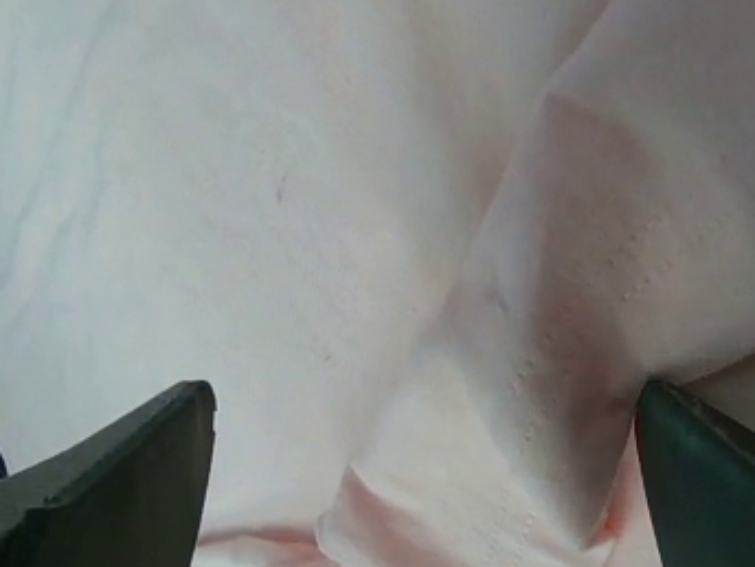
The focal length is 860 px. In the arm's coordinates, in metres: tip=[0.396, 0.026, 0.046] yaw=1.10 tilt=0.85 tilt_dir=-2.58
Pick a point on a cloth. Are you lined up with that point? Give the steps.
Cloth: at (251, 14)
Spot straight below the gripper: (489, 365)
Gap right in the picture ≈ -0.083 m
Gap up in the picture ≈ 0.053 m
Picture right, in the arm's axes = (cos(yaw), sin(yaw)) = (cos(1.10), sin(1.10)) = (0.454, 0.891)
Picture up, in the arm's axes = (-sin(yaw), cos(yaw)) = (-0.891, 0.454)
Move = gap right × picture right + gap up × picture up = -0.083 × (0.454, 0.891) + 0.053 × (-0.891, 0.454) = (-0.085, -0.050) m
Target = tip + move = (0.396, 0.026) + (-0.085, -0.050) = (0.311, -0.024) m
Distance to move = √((-0.085)² + (-0.050)²) = 0.099 m
Lined up (within 0.02 m)? 0.099 ≥ 0.02, so no
